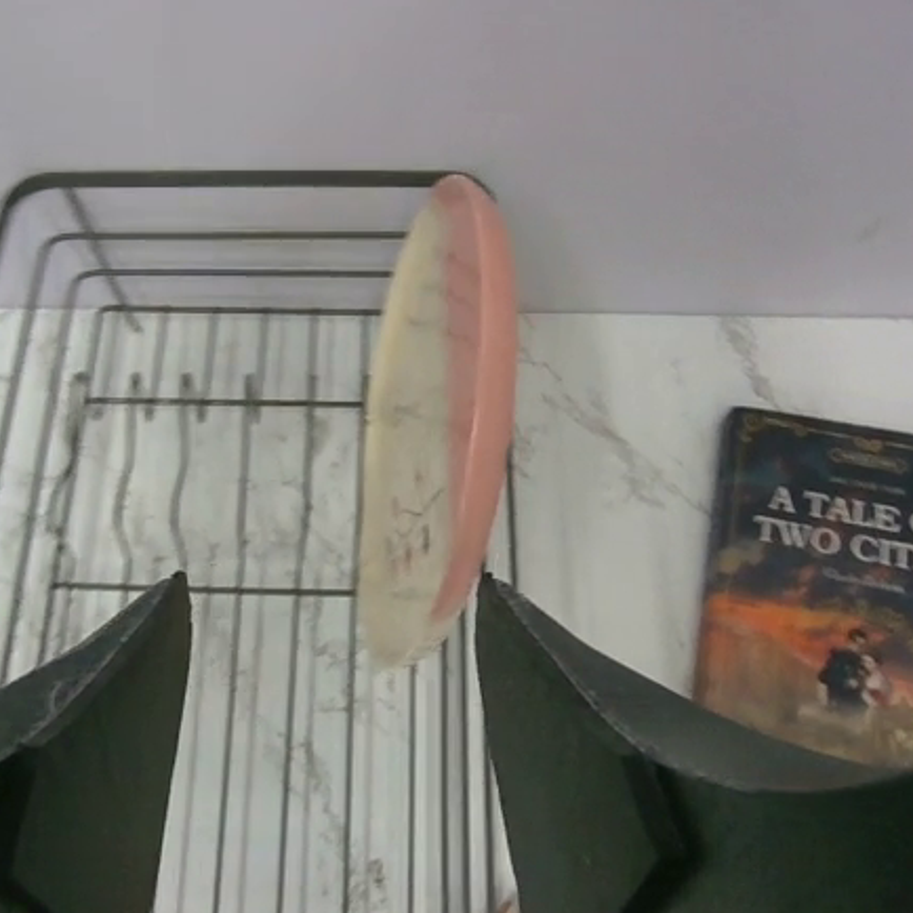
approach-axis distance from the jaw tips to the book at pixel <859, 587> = 15 cm
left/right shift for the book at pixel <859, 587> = right: 27 cm
